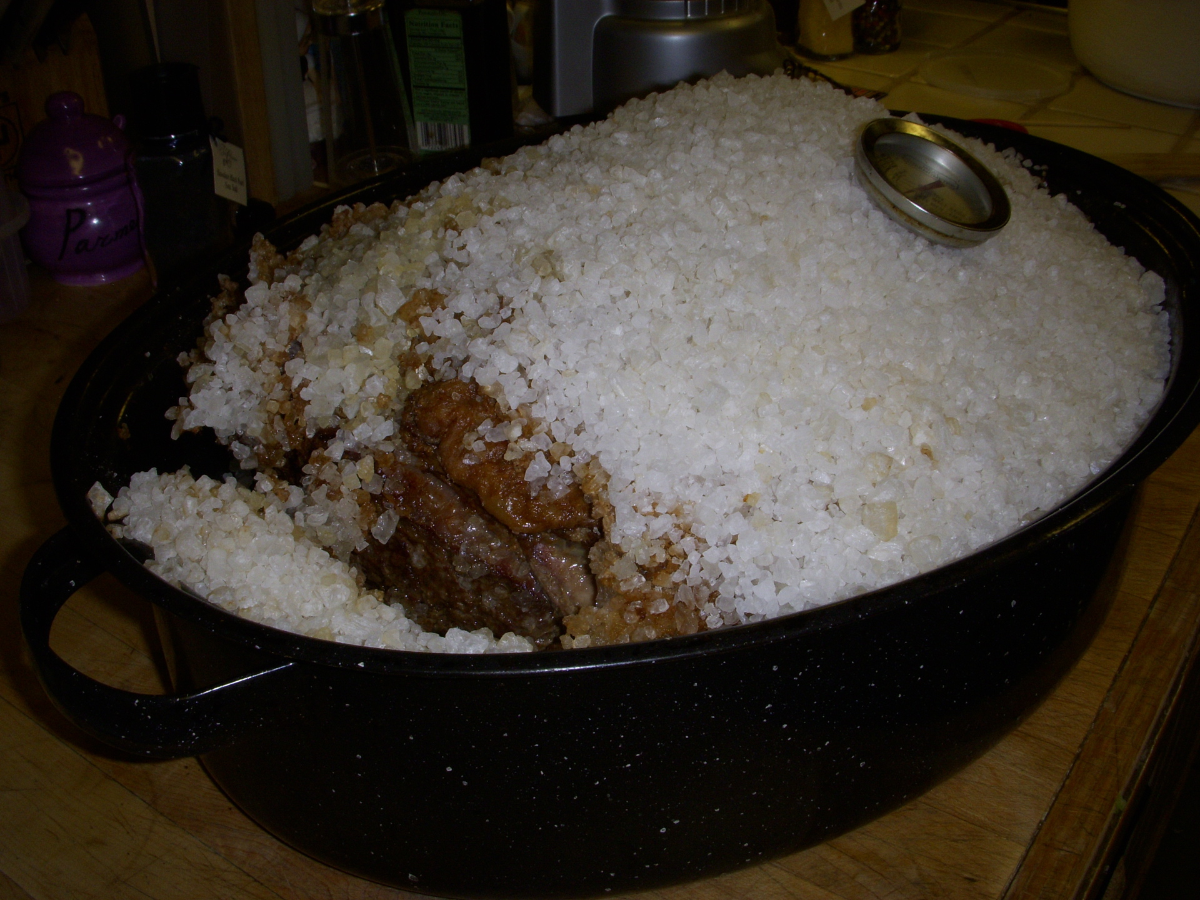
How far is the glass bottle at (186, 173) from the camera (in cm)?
69.1
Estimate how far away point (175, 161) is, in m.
0.669
